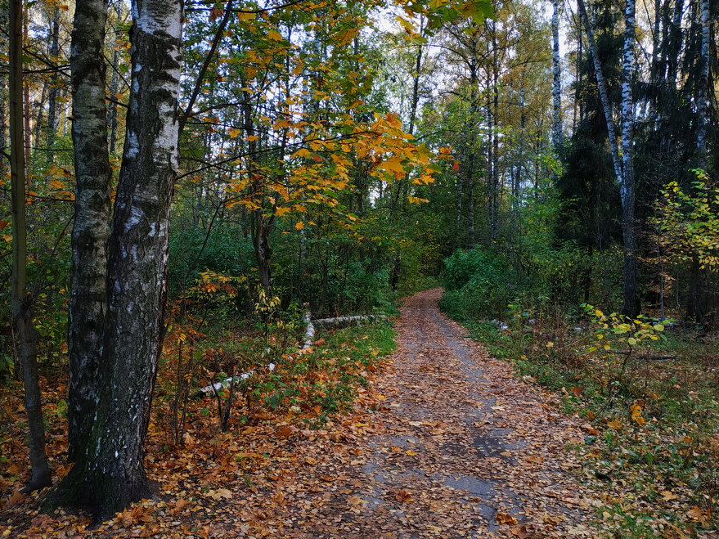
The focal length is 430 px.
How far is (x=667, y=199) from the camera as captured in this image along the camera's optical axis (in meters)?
11.7

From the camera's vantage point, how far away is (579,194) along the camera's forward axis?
1666 centimetres

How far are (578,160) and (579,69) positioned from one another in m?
3.64

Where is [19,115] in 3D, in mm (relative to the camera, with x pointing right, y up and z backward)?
(-2112, 953, -2600)

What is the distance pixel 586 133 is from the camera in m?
16.6

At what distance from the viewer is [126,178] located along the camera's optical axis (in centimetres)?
303

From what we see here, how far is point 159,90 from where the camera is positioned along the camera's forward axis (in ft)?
10.1

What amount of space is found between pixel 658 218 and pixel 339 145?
12025 millimetres

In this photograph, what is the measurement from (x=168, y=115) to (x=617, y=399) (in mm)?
6810

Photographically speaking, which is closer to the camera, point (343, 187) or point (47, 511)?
point (47, 511)

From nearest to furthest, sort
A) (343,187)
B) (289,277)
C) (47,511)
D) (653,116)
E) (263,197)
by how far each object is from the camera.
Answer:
(47,511), (343,187), (263,197), (289,277), (653,116)

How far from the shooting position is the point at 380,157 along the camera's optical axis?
10.8 ft

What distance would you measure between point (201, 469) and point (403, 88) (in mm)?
21927

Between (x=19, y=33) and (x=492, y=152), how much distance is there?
22353 millimetres

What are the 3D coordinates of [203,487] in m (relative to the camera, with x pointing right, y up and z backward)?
(-1.37, -1.90, -3.67)

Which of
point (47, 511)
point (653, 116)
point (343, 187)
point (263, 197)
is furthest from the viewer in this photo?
point (653, 116)

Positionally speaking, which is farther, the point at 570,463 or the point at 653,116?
the point at 653,116

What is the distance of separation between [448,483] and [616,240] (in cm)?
1436

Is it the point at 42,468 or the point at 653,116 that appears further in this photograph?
the point at 653,116

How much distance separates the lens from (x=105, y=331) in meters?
3.04

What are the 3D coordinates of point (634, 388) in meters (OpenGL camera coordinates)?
(4.19, -1.83, -6.59)

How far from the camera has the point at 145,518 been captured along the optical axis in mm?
3036

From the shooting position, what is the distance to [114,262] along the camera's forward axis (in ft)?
9.88
